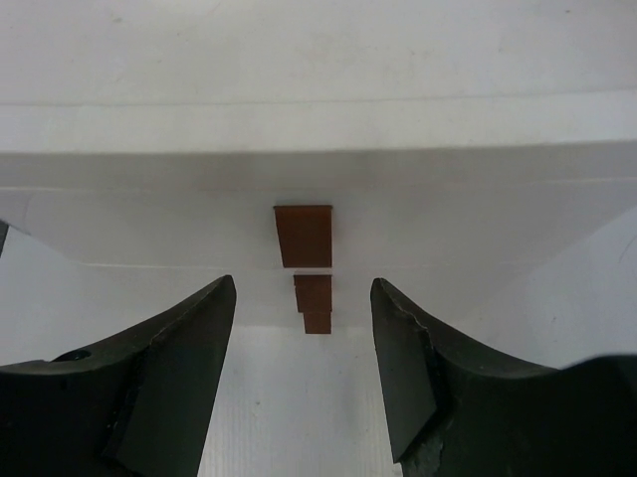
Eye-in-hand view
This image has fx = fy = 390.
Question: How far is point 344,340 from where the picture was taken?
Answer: About 32.6 cm.

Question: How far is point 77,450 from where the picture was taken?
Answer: About 5.9 cm.

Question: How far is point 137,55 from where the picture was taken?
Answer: About 12.9 cm.

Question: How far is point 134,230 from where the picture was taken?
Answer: About 15.5 cm.

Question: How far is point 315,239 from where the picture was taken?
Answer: About 14.5 cm.

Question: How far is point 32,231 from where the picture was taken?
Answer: About 16.0 cm.

